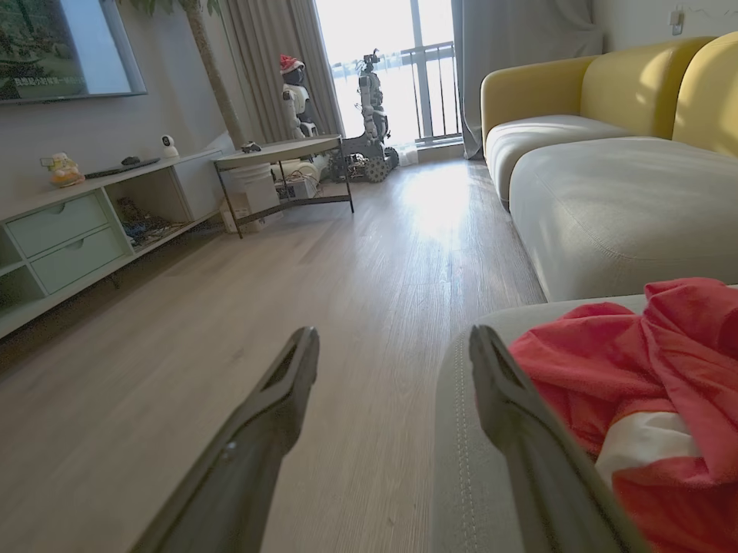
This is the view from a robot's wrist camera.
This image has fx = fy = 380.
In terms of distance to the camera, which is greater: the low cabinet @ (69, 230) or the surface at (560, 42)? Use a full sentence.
For the low cabinet @ (69, 230) versus the surface at (560, 42), the deeper object is the surface at (560, 42).
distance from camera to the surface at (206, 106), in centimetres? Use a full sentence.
The surface at (206, 106) has a depth from the camera of 290.9 centimetres.
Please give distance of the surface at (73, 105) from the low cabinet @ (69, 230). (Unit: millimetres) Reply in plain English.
Straight-line distance, the surface at (73, 105) to the low cabinet @ (69, 230): 839 millimetres.
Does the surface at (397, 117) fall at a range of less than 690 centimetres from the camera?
Yes
